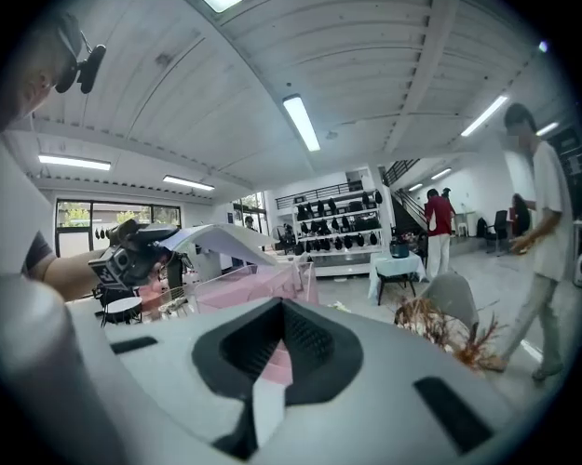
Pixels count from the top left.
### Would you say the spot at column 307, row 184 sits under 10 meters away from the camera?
yes

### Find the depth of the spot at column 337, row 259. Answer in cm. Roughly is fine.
I'd estimate 346 centimeters.

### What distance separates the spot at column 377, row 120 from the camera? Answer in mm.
1800 millimeters, roughly.

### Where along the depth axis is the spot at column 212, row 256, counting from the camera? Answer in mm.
Its depth is about 4140 millimeters.

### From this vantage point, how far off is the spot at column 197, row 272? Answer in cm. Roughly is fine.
About 361 centimeters from the camera.

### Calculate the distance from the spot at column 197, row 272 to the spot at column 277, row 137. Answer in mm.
Best guess: 4073 millimeters.

